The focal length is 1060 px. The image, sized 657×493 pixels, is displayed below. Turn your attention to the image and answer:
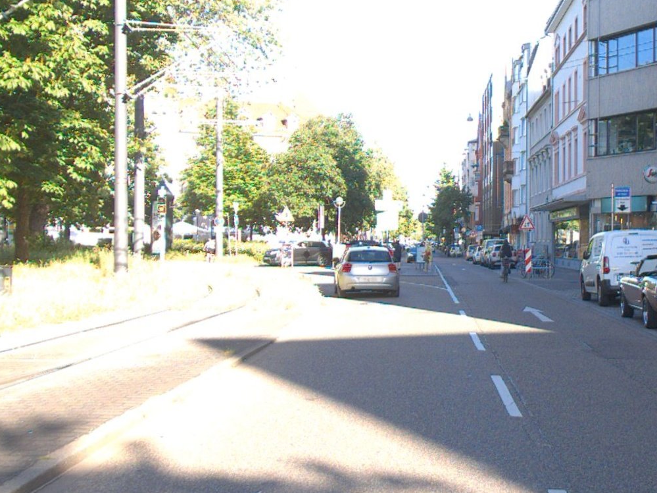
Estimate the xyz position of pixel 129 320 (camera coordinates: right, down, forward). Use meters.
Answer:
(-3.70, 1.31, 20.55)

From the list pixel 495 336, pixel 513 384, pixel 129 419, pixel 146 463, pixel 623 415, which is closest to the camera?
pixel 146 463

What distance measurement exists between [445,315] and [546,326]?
9.53ft

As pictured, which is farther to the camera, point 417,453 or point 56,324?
point 56,324

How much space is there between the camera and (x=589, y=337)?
17415mm

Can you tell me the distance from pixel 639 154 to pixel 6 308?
1485 inches

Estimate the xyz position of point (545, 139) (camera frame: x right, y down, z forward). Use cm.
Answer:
(1605, -755, 7752)

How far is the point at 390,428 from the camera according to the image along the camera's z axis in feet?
28.9

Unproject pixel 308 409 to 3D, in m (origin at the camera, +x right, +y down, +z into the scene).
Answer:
(-0.17, 1.43, 9.93)

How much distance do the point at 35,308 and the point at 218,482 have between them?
13854 mm

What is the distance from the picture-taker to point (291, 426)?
8.87 m

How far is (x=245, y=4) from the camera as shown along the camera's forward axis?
52.0 m

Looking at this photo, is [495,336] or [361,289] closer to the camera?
[495,336]

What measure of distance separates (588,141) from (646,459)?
5081 centimetres

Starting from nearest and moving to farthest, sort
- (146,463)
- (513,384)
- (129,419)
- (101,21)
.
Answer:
(146,463), (129,419), (513,384), (101,21)

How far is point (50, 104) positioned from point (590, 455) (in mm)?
24407

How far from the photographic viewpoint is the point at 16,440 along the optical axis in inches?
315

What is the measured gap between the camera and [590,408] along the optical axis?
9.99 metres

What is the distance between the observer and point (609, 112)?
5211 cm

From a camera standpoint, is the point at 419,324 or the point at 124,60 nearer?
the point at 419,324

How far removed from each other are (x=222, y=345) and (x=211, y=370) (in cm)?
287

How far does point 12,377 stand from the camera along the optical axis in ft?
38.7

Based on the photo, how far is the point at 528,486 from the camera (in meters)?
6.75
